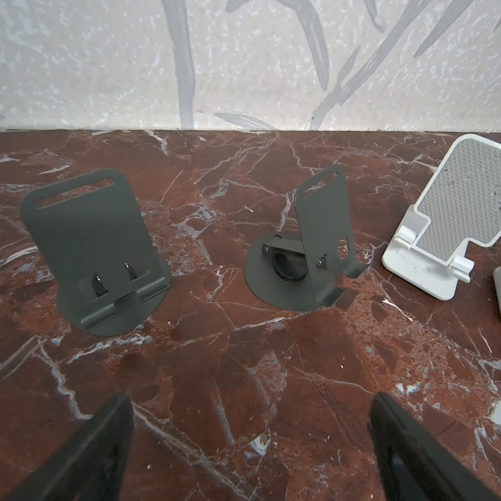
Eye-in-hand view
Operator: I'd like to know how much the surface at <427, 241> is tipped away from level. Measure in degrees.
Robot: About 72 degrees
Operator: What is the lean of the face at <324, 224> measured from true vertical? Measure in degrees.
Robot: About 31 degrees
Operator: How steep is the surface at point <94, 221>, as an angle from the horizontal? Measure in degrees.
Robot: About 64 degrees
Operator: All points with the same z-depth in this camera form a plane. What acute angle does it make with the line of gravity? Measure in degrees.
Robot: About 50 degrees
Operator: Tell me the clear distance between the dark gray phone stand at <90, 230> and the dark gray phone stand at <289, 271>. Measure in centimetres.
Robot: About 6.7cm
